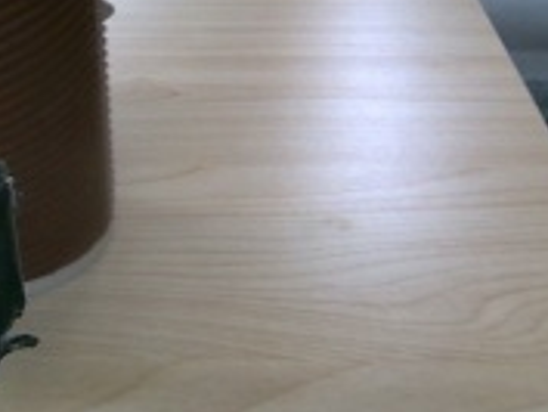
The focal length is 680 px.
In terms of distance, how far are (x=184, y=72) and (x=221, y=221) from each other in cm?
12.0

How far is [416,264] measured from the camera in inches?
8.90

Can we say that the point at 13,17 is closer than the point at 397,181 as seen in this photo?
Yes

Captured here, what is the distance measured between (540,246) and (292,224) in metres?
0.086

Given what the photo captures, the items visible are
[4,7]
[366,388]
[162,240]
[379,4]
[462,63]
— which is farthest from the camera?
[379,4]

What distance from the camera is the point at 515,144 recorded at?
0.917 ft

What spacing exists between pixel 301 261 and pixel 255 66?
0.146 meters

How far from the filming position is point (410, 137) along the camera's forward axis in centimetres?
28.5

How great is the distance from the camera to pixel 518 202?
24.9 centimetres

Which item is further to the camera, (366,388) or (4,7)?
(366,388)

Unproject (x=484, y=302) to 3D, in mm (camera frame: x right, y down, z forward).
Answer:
(66, 30, 212)

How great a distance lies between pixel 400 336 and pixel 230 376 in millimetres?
51

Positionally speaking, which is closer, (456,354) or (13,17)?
(13,17)

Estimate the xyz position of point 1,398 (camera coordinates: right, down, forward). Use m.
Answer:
(-0.074, 0.052, 0.190)

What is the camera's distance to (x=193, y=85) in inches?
12.92

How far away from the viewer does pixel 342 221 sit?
0.802ft

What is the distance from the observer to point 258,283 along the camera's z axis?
22.2cm

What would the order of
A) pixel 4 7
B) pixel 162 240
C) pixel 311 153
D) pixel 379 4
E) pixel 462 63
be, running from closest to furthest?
1. pixel 4 7
2. pixel 162 240
3. pixel 311 153
4. pixel 462 63
5. pixel 379 4

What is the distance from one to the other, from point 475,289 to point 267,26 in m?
0.222

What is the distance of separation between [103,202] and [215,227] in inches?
1.59

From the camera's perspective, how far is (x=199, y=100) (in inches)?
12.41

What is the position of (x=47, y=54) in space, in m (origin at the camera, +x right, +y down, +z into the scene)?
(-0.058, -0.039, 0.172)

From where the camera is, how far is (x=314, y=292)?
0.715ft
